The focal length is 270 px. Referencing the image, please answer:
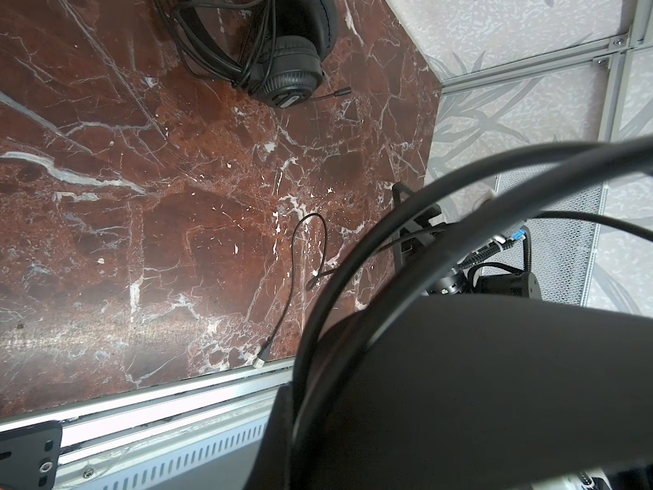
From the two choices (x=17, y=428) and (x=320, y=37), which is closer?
(x=17, y=428)

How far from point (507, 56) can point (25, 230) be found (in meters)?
1.02

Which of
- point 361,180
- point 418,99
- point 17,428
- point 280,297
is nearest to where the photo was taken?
point 17,428

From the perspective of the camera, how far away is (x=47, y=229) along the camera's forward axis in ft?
0.81

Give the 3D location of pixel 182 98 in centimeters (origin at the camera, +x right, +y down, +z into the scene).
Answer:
(-17.8, -16.8, 32.2)

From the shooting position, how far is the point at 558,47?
711 millimetres

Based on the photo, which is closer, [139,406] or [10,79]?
[10,79]

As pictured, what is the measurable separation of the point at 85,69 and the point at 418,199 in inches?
13.79

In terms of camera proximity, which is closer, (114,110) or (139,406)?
(114,110)

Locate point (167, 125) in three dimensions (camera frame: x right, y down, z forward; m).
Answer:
(-0.192, -0.134, 0.313)

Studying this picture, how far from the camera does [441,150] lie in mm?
897

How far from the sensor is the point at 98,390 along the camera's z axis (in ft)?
0.97

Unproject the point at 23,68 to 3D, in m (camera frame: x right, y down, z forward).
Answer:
(-0.271, -0.147, 0.221)

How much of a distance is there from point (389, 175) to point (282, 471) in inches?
27.33

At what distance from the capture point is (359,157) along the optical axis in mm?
601

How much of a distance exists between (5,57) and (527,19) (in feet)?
2.95

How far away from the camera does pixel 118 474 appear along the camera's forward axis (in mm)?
322

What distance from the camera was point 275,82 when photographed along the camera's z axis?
332mm

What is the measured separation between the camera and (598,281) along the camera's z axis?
0.66 m

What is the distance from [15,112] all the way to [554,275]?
37.68 inches

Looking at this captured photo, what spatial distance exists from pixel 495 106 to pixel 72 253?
0.99 metres

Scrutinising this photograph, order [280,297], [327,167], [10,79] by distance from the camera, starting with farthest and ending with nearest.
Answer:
1. [327,167]
2. [280,297]
3. [10,79]

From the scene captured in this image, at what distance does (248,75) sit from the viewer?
316 millimetres
